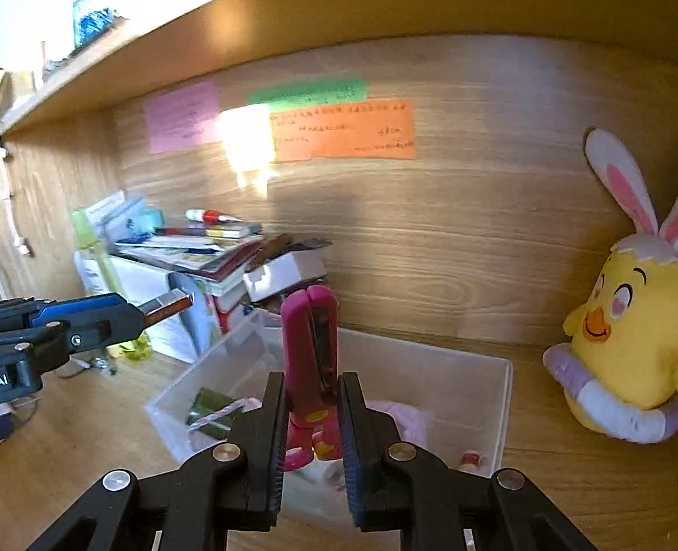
What's the camera depth reading for pixel (542, 205)?
[A] 87 millimetres
[B] 45 millimetres
[C] 167 millimetres
[D] 321 millimetres

D

What's the distance to pixel (511, 493) from the camera position?
[A] 59 millimetres
[B] 33 millimetres

A

Of pixel (347, 14) and pixel (84, 317), which has the smaller depth?
[A] pixel (84, 317)
[B] pixel (347, 14)

A

Give the depth of pixel (382, 151) relative to the camera.
[A] 604 millimetres
[B] 363 millimetres

B

please estimate depth for pixel (31, 165)
[A] 342 millimetres
[B] 565 millimetres

A

What depth would a depth sensor at the camera report for pixel (370, 480)?
[A] 39 millimetres
[B] 69 millimetres

B

Between pixel (542, 205) and pixel (382, 151), how far is it?
[A] 299 millimetres
[B] 179 millimetres

B

